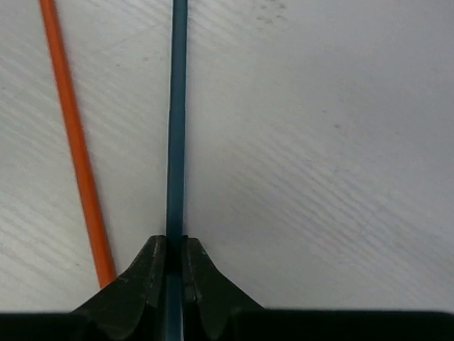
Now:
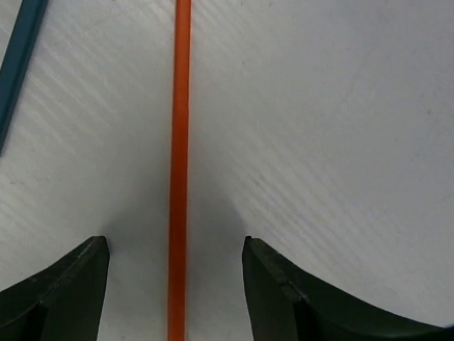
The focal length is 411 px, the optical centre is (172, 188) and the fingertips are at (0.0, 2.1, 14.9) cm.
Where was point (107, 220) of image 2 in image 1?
[43, 280]
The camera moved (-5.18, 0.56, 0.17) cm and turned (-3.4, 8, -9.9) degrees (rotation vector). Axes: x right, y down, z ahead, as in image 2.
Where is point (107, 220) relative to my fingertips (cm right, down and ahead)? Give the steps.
Same point in image 1: (43, 280)
Lens distortion: small
Without the rotation = (43, 280) rotated by (3.4, -8, 9.9) degrees = (-34, 230)
Disparity in x = -34 - 107 = -141 px
Pixels from centre = -34 - 172 = -206 px
Depth = (focal length · move right - pixels from centre · move ahead) / disparity = (411 · (-5.18) - (-206) · 0.17) / (-141) = (-2128.98 - (-35.02)) / (-141) = -2093.96 / (-141) = 14.9 cm
Right of the camera = (x - centre x) · depth / focal length = (107 - 172) · 14.9 / 411 = -2.4 cm
Down from the camera = (y - centre y) · depth / focal length = (220 - 188) · 14.9 / 411 = 1.2 cm
From the fingertips = (right, down, depth) - fingertips = (-2.4, 1.2, 14.9) - (0.0, 2.1, 14.9) = (-2.4, -0.9, 0.0) cm
Would the fingertips close on that exact spot? maybe
